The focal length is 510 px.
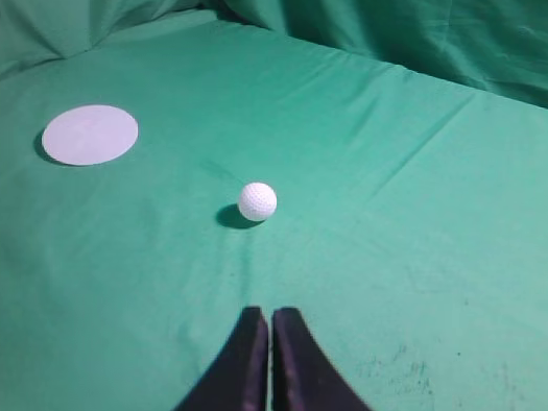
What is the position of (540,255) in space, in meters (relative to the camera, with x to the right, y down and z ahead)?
(0.253, 0.047, 0.494)

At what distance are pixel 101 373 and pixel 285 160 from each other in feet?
1.063

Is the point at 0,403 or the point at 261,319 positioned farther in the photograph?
the point at 0,403

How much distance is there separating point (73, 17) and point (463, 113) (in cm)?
63.0

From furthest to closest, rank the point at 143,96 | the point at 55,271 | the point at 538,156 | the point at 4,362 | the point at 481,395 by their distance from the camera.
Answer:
the point at 143,96 → the point at 538,156 → the point at 55,271 → the point at 4,362 → the point at 481,395

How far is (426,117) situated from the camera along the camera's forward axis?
685 mm

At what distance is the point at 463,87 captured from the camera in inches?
29.12

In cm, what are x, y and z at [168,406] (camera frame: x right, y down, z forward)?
(-8.1, 15.3, 39.7)

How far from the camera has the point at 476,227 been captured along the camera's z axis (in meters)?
0.526

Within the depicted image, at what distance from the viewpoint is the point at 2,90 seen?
2.638 feet

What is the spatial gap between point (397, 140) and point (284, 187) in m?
0.167

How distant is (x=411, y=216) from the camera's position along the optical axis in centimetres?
54.3

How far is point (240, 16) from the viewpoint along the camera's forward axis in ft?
3.181

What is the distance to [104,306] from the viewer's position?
47.3 cm

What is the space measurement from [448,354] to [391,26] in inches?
21.81

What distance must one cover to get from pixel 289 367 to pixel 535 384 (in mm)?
381

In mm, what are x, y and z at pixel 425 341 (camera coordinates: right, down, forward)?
(125, 112, 429)

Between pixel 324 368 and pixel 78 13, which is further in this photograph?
pixel 78 13

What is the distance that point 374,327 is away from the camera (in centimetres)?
44.2

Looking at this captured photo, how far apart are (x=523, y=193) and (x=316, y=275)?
25.4cm

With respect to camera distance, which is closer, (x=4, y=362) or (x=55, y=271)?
(x=4, y=362)

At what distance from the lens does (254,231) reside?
53.8 centimetres

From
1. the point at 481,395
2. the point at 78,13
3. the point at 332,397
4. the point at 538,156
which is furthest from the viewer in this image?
the point at 78,13
